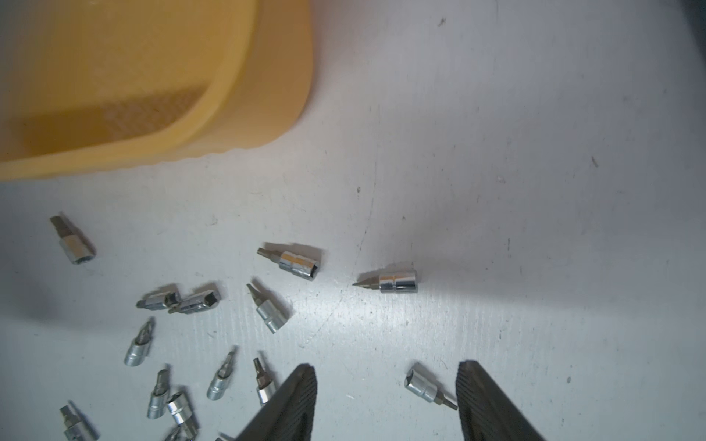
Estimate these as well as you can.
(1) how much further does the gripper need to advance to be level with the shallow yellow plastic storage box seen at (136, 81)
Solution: ~4 inches.
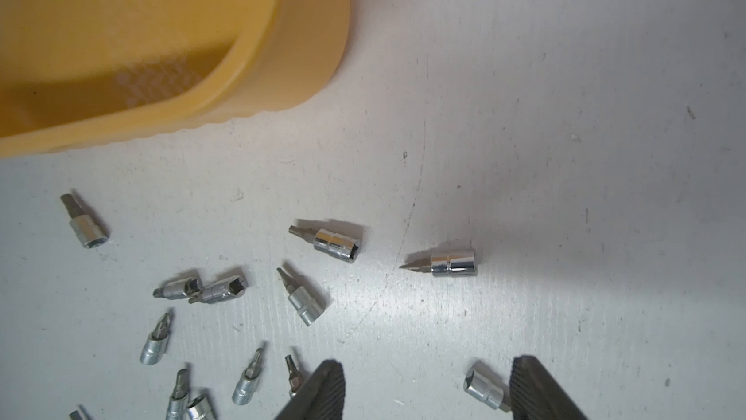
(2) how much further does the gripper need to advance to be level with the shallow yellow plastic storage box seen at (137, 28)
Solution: ~4 inches.
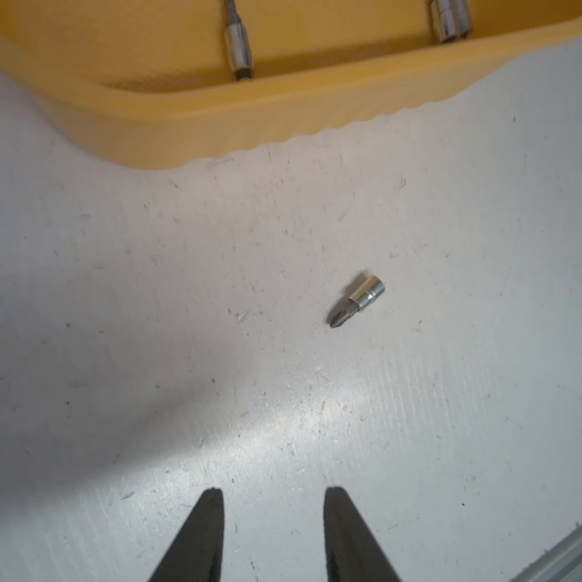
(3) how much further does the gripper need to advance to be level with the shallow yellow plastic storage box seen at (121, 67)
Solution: ~4 inches.
